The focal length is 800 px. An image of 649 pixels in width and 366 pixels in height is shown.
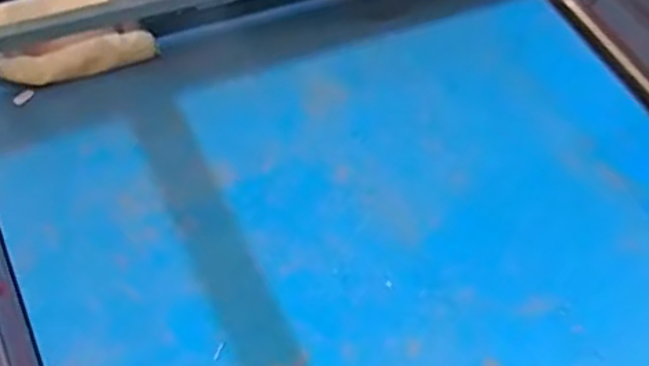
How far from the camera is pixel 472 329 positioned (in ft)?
4.942

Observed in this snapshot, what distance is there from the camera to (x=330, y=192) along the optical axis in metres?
1.696

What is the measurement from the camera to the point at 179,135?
1.771 m

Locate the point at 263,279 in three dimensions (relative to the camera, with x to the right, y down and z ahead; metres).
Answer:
(-0.120, 0.187, 1.555)

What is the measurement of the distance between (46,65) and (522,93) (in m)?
1.030

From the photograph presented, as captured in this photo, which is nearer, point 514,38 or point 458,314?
point 458,314

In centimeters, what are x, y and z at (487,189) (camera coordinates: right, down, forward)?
(32.3, 1.8, 171.7)

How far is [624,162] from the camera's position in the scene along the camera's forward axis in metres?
1.744

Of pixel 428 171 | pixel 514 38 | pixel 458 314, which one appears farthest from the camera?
pixel 514 38

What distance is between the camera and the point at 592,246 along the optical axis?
5.403 ft

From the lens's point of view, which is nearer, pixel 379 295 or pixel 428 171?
pixel 379 295

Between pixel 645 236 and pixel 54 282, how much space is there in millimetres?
1142

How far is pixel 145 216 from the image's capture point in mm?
1603

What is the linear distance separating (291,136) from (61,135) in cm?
50.3

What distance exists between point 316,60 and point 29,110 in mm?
671

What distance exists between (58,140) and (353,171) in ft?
2.101

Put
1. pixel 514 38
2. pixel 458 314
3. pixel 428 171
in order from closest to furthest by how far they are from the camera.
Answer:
pixel 458 314
pixel 428 171
pixel 514 38

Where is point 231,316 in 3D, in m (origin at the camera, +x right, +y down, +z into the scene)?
(-0.175, 0.251, 1.486)

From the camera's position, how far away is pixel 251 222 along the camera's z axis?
5.397 ft

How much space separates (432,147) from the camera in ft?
5.853

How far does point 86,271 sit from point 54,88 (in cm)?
48.3

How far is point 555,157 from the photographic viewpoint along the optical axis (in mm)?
1758

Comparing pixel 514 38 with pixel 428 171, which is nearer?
pixel 428 171
